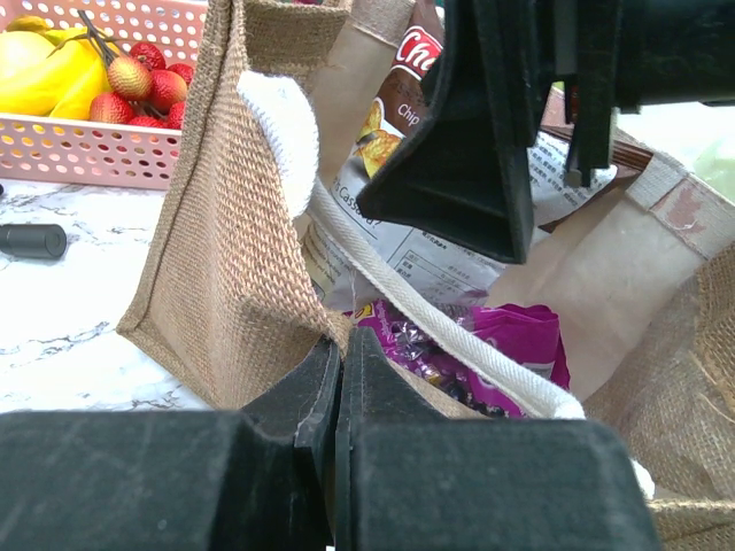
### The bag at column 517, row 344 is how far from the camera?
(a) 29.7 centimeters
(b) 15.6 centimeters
a

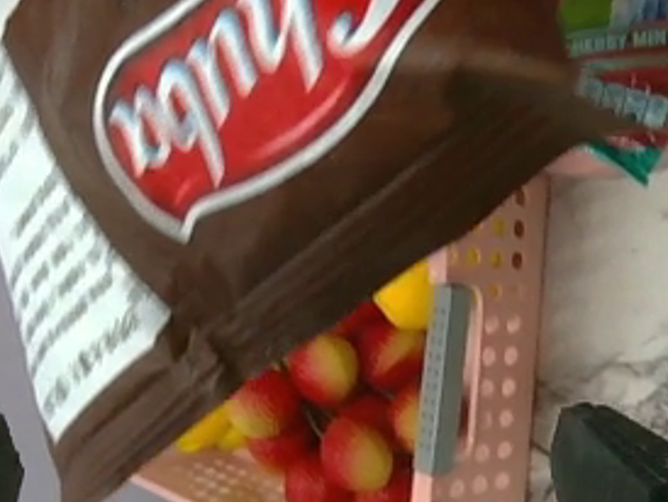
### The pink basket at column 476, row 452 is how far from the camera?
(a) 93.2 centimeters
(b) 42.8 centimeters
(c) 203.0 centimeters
b

